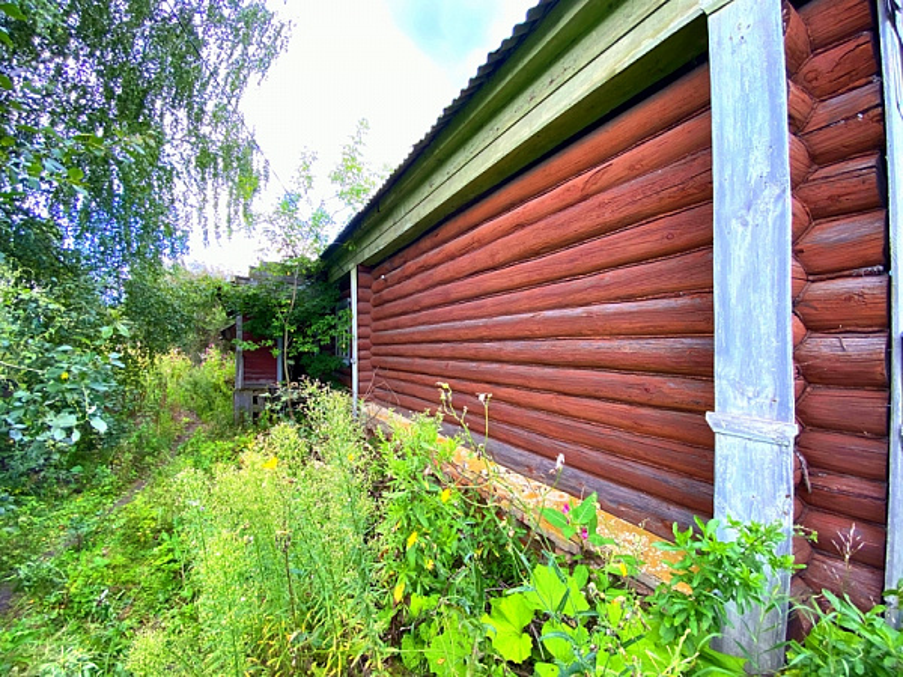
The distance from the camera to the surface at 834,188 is 6 feet.
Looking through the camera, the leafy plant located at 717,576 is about 5 feet away.
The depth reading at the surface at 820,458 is 6 feet.
